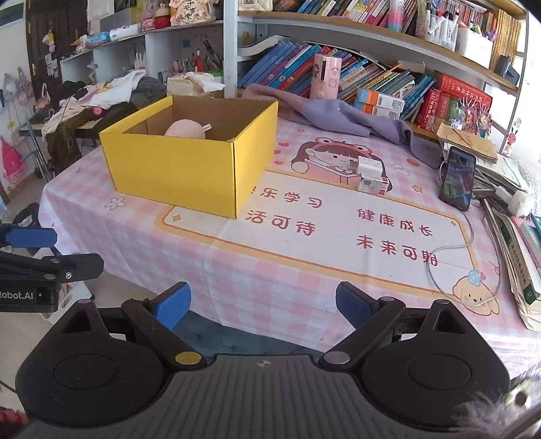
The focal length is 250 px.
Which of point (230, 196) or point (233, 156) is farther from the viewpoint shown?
point (230, 196)

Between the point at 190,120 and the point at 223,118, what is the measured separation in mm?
80

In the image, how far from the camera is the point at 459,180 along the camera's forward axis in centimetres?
41.9

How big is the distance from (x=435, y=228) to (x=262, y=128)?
33.7 cm

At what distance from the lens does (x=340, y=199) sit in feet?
1.333

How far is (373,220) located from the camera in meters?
0.371

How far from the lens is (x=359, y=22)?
1.605ft

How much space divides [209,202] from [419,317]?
1.022ft

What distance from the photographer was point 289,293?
289 mm

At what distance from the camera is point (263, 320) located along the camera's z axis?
353mm

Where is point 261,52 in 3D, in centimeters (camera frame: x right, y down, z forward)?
(0.0, -55.5, 67.6)

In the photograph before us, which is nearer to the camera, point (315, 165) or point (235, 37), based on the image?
point (315, 165)

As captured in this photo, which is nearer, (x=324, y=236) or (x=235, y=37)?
(x=324, y=236)

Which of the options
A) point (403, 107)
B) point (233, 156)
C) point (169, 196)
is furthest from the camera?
point (403, 107)

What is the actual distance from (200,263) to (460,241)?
42.6 centimetres

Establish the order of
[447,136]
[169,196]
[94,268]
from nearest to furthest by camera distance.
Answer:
[94,268] < [169,196] < [447,136]

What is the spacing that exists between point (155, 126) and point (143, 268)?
0.278 meters

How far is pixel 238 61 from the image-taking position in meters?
0.697

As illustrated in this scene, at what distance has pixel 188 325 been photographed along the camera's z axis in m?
0.903

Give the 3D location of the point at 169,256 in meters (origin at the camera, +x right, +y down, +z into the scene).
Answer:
(-0.127, 0.044, 0.333)

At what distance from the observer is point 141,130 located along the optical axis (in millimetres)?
413

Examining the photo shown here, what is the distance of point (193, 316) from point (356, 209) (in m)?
0.783

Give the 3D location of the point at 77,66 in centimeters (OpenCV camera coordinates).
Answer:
(-110.0, -95.0, 97.9)
